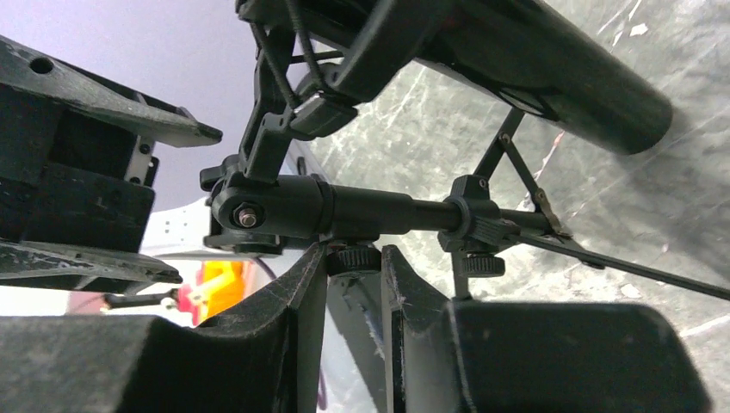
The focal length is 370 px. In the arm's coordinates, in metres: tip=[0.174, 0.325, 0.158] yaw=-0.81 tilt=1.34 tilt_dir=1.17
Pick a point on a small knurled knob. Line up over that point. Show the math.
Small knurled knob: pixel (354, 258)
Spot straight below the gripper: (476, 258)
Gap right in the image: about 0.008 m, after correcting for the viewing angle (in raw pixels, the point is left of the landing spot)
Gap up in the image: about -0.003 m
Image right, in the arm's axes = (cos(yaw), sin(yaw)) = (cos(-0.81), sin(-0.81)) = (0.689, -0.724)
Image up, in the arm's axes = (-sin(yaw), cos(yaw)) = (0.724, 0.689)
Move = gap right * image right + gap up * image up = 0.008 * (0.689, -0.724) + (-0.003) * (0.724, 0.689) = (0.003, -0.008) m
Goal = tip + move = (0.174, 0.325) + (0.003, -0.008) = (0.177, 0.317) m
Distance to move = sqrt(0.003^2 + (-0.008)^2) = 0.009 m
Lined up before moving (within 0.02 m)? 0.009 < 0.02, so yes
